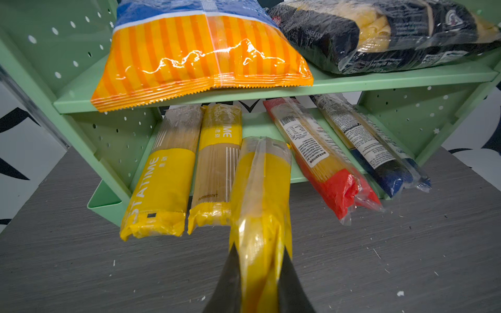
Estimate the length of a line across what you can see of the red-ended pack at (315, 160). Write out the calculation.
True span ≈ 6.7 cm
Opposite edges: (302, 171), (336, 145)
Span in the image = sqrt((336 - 302)^2 + (171 - 145)^2) = 43 px
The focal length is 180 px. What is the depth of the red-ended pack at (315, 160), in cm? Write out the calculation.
Distance = focal length * true span / span in the image = 180 * 6.7 / 43 = 28.0 cm
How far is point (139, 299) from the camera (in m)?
0.279
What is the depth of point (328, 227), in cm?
35.8
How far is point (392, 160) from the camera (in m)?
0.272
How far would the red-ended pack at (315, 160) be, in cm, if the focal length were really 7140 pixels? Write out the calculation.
Distance = focal length * true span / span in the image = 7140 * 6.7 / 43 = 1112.5 cm
